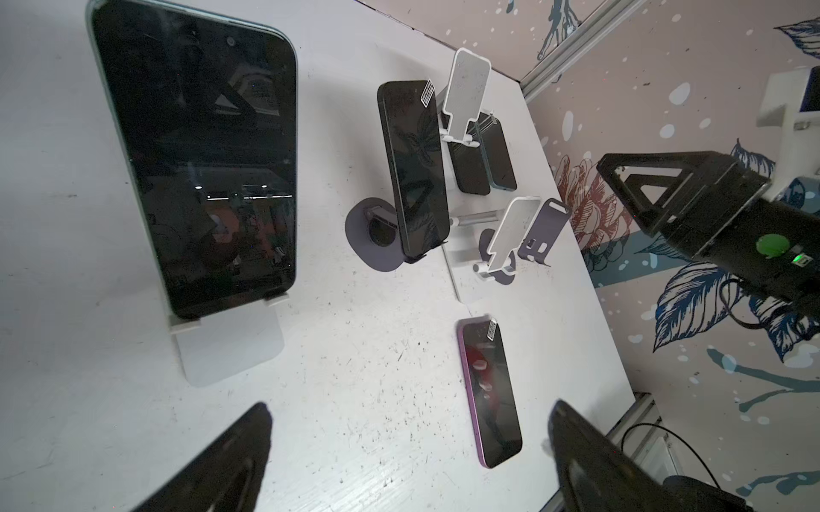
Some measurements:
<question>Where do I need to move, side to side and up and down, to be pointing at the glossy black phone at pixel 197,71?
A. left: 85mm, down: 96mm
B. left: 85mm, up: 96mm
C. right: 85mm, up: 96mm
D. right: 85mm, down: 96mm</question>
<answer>B.</answer>
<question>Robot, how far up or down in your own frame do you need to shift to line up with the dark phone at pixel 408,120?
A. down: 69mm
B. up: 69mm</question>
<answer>B.</answer>
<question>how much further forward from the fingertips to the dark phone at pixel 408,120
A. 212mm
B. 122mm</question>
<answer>A.</answer>
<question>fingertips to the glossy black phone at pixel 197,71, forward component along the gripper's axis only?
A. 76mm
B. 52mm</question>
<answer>A.</answer>
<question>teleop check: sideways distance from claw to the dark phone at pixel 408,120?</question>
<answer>right: 3mm</answer>
